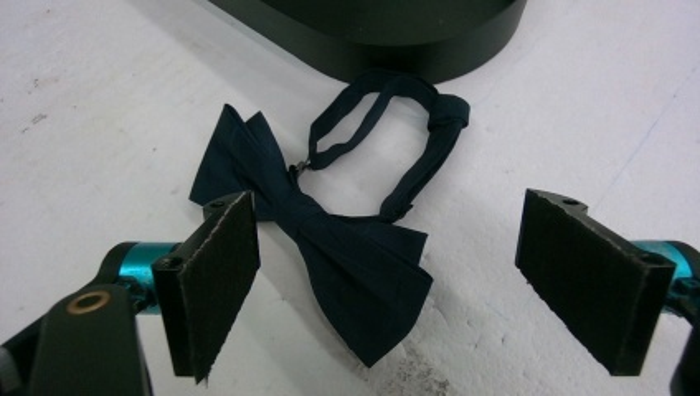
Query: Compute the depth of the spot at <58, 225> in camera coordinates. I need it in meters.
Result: 0.177 meters
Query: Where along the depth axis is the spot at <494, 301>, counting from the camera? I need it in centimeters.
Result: 14.3 centimeters
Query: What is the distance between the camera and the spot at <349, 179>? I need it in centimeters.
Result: 17.5 centimeters
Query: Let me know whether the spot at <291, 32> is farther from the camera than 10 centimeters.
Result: yes
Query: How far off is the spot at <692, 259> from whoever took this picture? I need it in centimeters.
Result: 7.2 centimeters
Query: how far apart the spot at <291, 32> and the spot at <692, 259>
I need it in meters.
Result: 0.194 meters
